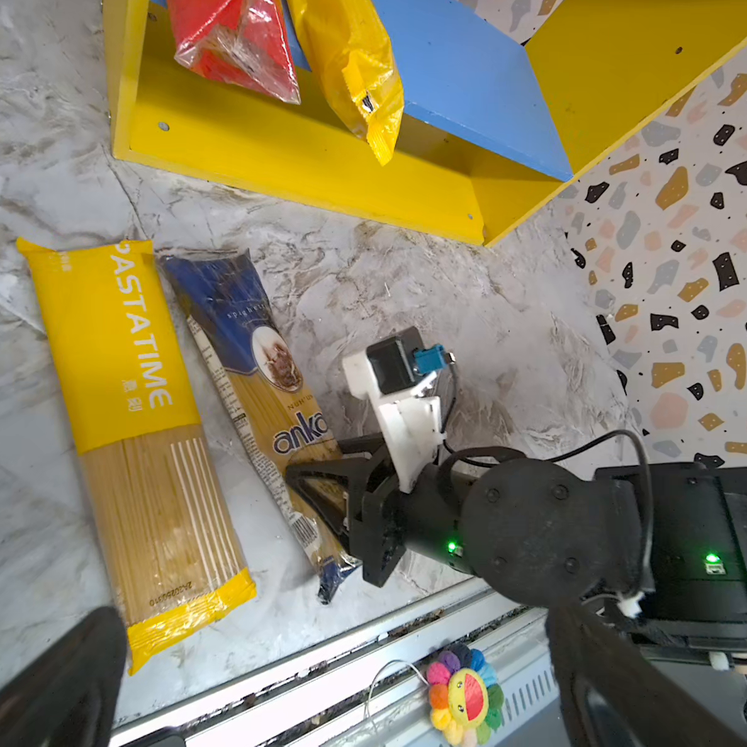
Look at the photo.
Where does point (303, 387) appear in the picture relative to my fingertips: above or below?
above
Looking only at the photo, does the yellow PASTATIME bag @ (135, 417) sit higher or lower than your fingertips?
higher
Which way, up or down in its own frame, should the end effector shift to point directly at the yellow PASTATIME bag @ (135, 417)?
down
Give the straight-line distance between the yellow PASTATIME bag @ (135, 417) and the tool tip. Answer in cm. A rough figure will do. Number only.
24
